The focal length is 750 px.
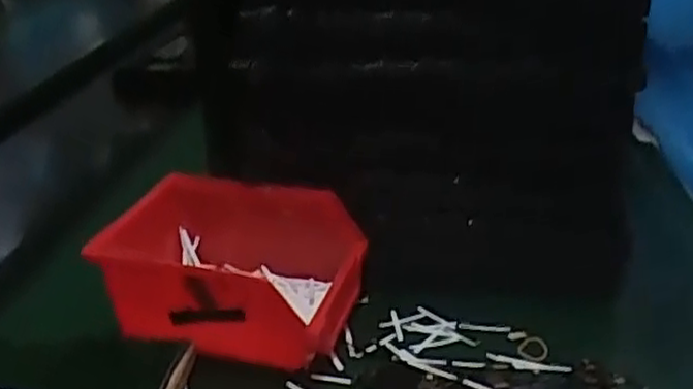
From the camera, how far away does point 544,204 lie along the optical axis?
469mm

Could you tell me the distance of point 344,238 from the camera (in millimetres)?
482

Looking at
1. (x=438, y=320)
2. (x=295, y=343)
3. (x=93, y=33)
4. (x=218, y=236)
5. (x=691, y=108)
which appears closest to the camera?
(x=295, y=343)

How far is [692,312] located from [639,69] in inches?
6.53

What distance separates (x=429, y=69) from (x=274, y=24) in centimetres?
12.2

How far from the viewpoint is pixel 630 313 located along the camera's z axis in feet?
1.609

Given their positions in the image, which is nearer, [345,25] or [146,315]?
[146,315]

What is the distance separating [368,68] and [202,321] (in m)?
0.180

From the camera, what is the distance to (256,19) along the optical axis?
0.473 metres

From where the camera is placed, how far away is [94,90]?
46.72 inches

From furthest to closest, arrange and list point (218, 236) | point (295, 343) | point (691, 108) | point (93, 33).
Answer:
point (93, 33) > point (691, 108) > point (218, 236) > point (295, 343)

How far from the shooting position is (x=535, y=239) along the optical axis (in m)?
0.486

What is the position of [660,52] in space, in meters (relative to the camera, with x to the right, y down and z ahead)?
(0.250, -0.113, 0.590)

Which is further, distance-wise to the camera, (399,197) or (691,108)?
(691,108)

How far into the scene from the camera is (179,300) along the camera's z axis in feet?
1.417

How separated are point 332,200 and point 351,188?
3.9 centimetres

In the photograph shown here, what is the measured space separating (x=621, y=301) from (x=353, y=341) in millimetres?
185

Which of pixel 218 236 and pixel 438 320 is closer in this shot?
pixel 438 320

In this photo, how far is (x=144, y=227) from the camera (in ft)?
1.730

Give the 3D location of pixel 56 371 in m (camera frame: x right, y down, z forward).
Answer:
(-0.168, 0.103, 0.439)

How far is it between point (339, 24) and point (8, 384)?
0.293 meters

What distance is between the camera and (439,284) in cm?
51.3

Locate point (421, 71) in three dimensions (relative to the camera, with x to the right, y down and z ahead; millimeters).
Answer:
(45, -74, 451)
